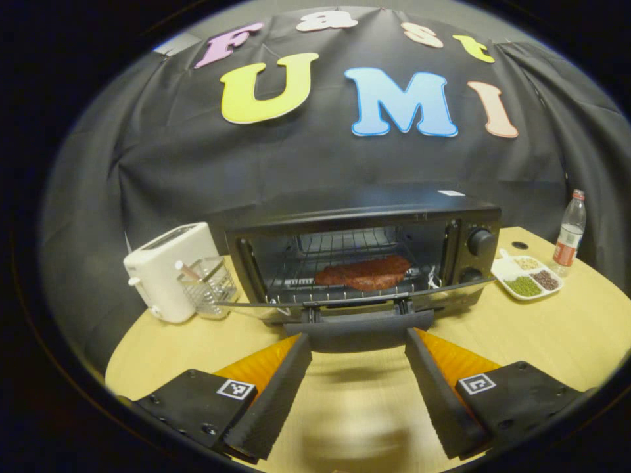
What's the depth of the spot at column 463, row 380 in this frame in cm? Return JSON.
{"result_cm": 5.4}
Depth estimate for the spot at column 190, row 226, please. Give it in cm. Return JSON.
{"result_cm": 50.3}
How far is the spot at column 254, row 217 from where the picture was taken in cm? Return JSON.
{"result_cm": 29.1}
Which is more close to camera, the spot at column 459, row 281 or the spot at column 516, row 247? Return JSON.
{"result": "spot at column 459, row 281"}
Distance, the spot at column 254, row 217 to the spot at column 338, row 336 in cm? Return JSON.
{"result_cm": 21.4}
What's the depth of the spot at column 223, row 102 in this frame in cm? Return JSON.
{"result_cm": 53.1}
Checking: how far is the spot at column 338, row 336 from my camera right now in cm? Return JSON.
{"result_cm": 14.2}
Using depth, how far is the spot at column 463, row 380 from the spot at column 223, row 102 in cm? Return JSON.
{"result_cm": 86.1}
